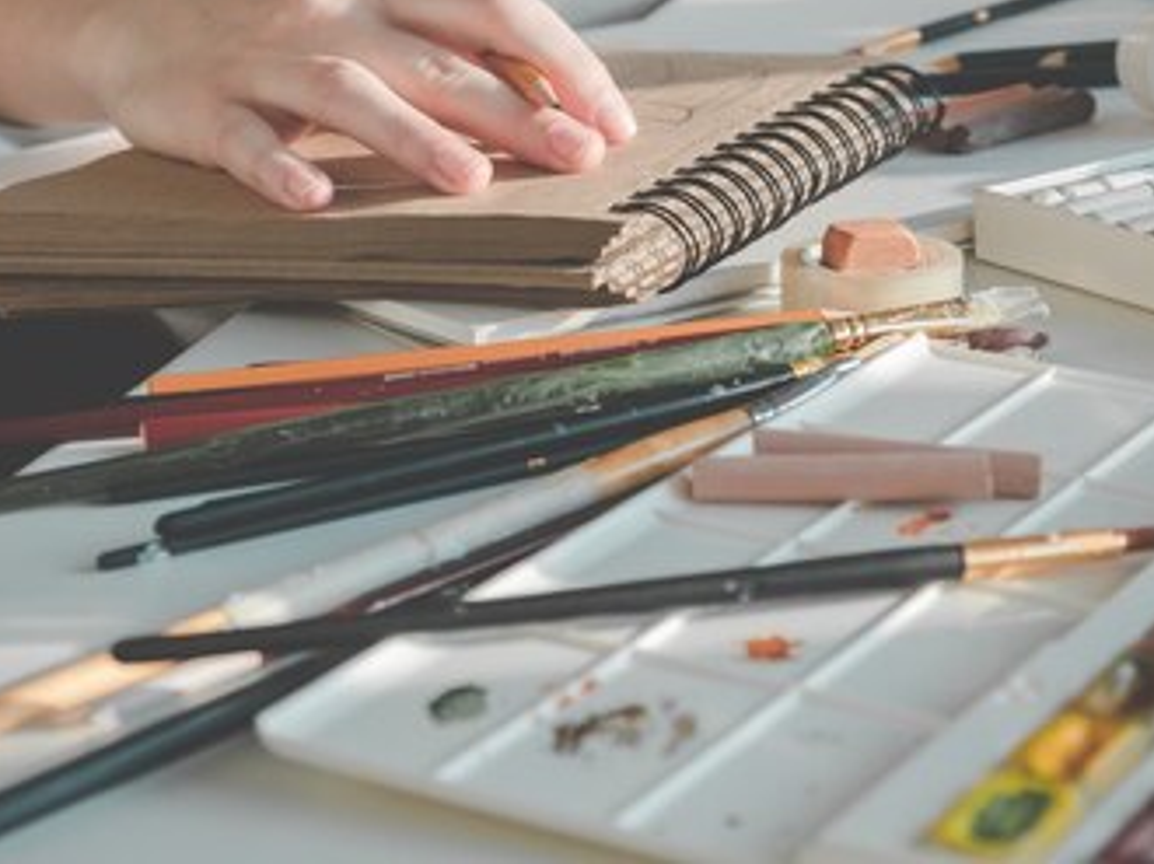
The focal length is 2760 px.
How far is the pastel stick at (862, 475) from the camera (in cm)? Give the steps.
Edges: (683, 479), (1041, 475)
True span parallel to the image plane ≈ 8.4 cm
Span in the image = √((1041 - 683)² + (479 - 475)²) = 358 px
Depth = focal length · true span / span in the image = 2760 · 8.4 / 358 = 64.8 cm
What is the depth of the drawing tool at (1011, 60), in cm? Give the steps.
Edges: (928, 67), (1115, 54)
True span parallel to the image plane ≈ 7.2 cm
Span in the image = √((1115 - 928)² + (67 - 54)²) = 187 px
Depth = focal length · true span / span in the image = 2760 · 7.2 / 187 = 106.3 cm
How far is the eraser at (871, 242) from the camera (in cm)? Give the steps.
Edges: (819, 247), (923, 243)
True span parallel to the image plane ≈ 3.0 cm
Span in the image = √((923 - 819)² + (247 - 243)²) = 104 px
Depth = focal length · true span / span in the image = 2760 · 3.0 / 104 = 79.6 cm
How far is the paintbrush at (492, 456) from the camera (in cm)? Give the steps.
Edges: (110, 549), (752, 399)
True span parallel to the image plane ≈ 16.3 cm
Span in the image = √((752 - 110)² + (549 - 399)²) = 659 px
Depth = focal length · true span / span in the image = 2760 · 16.3 / 659 = 68.3 cm
